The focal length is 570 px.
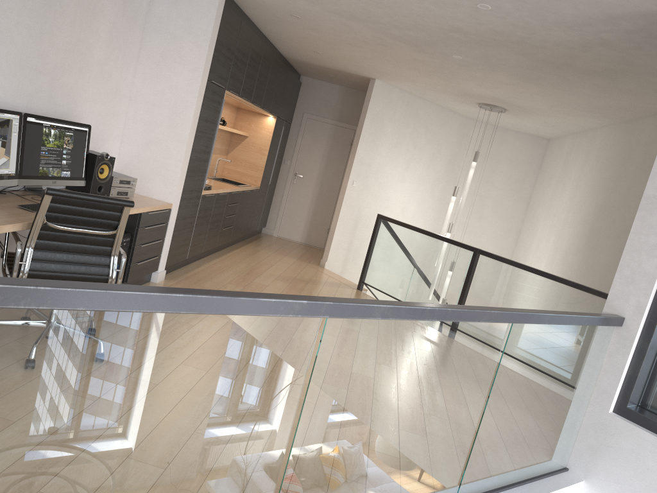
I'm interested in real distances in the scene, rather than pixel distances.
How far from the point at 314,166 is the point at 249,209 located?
1.80 metres

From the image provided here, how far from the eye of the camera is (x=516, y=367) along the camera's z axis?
2.47 meters

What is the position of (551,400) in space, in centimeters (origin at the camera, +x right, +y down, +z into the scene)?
(108, 75, 276)

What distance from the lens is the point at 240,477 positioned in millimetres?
1659

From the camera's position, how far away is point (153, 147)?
5097mm

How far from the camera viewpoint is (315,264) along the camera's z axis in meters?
8.23

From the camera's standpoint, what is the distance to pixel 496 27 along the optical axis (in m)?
4.07

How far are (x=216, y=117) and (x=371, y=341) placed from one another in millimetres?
4319

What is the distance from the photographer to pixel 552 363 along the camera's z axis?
105 inches

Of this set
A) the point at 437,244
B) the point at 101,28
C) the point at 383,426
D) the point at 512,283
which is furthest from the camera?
the point at 437,244

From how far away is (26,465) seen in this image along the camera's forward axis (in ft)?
4.13

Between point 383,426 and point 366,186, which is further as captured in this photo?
point 366,186

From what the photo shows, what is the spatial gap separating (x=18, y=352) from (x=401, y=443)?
1396 mm

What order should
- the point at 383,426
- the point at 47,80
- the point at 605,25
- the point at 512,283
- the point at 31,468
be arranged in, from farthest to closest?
the point at 512,283 → the point at 47,80 → the point at 605,25 → the point at 383,426 → the point at 31,468

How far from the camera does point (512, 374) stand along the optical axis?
2.47m

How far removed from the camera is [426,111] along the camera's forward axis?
8.47m

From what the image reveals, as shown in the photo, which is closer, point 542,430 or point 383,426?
point 383,426

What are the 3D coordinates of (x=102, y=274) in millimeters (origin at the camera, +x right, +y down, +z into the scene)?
(-1309, 162, 3303)

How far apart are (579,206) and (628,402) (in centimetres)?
433

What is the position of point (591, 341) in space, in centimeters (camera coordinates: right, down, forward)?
(132, 48, 286)

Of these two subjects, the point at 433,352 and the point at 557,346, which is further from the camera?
the point at 557,346

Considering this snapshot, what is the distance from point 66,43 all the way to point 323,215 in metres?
5.99

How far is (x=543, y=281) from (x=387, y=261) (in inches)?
81.0
